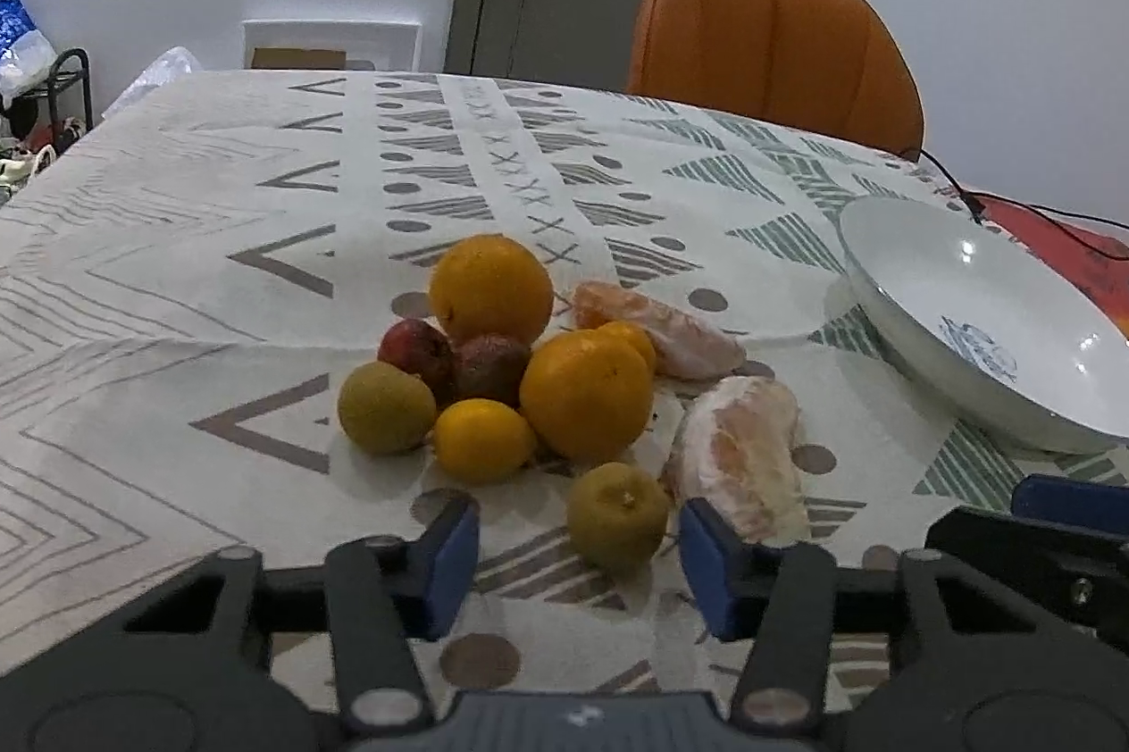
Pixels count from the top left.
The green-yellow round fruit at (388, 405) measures 1 inch across.
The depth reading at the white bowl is 13 inches.
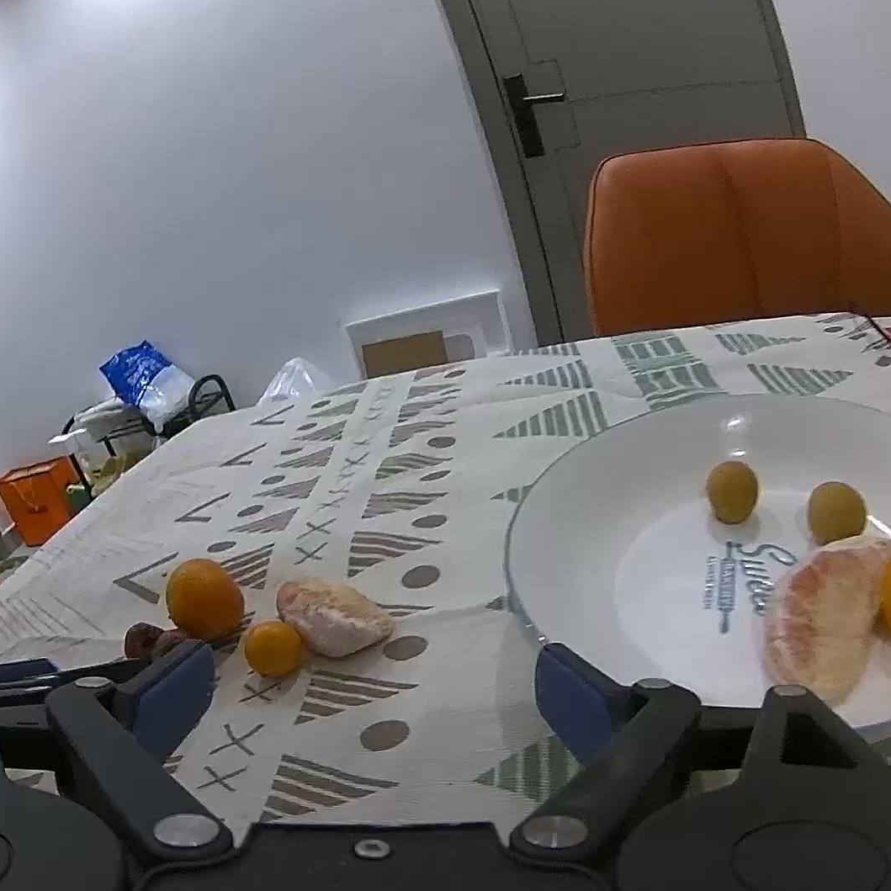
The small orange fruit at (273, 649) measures 1 inch across.
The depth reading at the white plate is 10 inches.
